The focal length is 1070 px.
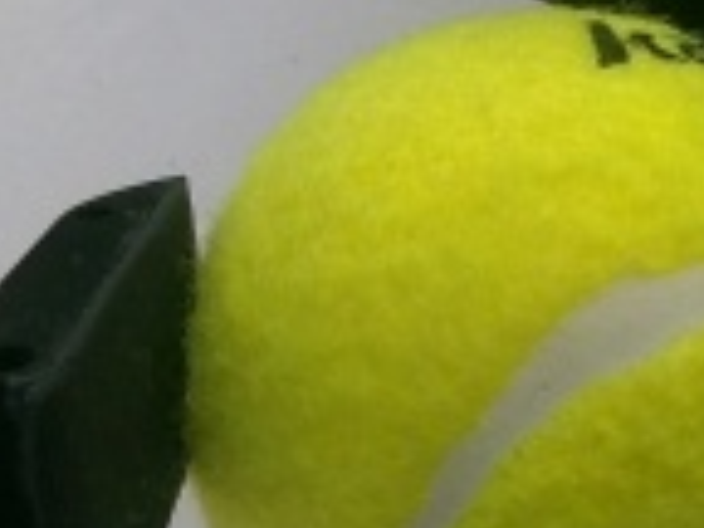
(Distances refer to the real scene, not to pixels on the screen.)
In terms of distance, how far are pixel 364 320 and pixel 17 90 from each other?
311mm

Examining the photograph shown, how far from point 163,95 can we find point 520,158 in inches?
12.21

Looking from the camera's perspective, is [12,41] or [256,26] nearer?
[12,41]

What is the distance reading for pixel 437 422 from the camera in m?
0.066

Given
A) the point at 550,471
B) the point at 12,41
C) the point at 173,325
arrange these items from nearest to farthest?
1. the point at 550,471
2. the point at 173,325
3. the point at 12,41

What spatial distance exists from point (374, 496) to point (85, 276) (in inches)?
1.25

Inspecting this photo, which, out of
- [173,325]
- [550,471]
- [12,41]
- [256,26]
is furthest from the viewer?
[256,26]

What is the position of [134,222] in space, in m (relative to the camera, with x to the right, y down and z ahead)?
(-0.019, -0.003, 0.096)

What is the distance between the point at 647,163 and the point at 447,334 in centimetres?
1.7

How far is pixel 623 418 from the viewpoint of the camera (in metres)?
0.063

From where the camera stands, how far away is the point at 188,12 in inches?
15.93

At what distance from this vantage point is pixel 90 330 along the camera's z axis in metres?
0.080

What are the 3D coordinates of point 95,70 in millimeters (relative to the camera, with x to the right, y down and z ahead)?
(-83, -63, 370)

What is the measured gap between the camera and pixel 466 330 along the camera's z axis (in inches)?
2.58

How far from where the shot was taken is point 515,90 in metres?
0.071

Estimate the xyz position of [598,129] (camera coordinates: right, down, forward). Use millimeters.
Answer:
(16, -9, 68)

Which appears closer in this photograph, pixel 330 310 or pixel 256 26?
pixel 330 310

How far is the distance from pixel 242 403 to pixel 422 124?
2.4 cm

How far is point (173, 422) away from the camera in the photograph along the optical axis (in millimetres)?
96

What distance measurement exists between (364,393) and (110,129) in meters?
0.294

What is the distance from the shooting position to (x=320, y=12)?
0.420m

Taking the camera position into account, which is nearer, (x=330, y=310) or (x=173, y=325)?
(x=330, y=310)

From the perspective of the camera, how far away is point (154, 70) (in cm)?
37.5
